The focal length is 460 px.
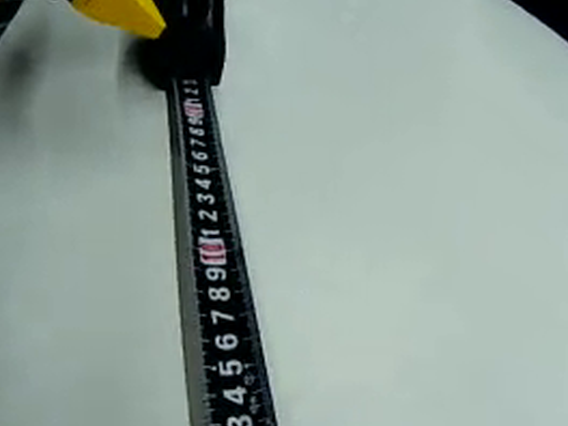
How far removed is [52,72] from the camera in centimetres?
28.5

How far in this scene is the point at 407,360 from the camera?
0.167 m

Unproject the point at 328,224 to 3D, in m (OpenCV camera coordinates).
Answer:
(0.020, 0.005, 0.208)

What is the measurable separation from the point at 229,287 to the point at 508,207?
163mm

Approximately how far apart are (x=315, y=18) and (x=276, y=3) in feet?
0.138

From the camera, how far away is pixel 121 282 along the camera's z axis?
177mm

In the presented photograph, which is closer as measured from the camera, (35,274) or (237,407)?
(237,407)

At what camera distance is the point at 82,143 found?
0.234 metres

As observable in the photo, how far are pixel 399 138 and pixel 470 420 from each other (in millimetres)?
161

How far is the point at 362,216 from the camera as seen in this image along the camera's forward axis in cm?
21.4

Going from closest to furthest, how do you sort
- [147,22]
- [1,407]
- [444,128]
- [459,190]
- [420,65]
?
[1,407] < [147,22] < [459,190] < [444,128] < [420,65]

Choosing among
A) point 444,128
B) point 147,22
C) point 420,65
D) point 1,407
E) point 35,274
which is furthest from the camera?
point 420,65

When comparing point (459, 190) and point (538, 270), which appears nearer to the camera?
point (538, 270)

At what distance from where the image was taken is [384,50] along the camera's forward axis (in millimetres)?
335

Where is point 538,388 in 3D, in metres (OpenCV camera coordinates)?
(0.112, 0.069, 0.164)

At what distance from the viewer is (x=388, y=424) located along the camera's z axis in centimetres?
14.9

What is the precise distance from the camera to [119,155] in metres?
0.228

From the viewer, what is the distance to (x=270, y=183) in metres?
0.223

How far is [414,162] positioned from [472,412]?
0.452ft

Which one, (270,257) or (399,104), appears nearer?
(270,257)

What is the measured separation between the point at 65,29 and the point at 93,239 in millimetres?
243

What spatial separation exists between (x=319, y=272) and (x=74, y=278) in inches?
4.08

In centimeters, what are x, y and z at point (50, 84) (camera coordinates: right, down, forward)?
(-15.4, -9.3, 27.5)
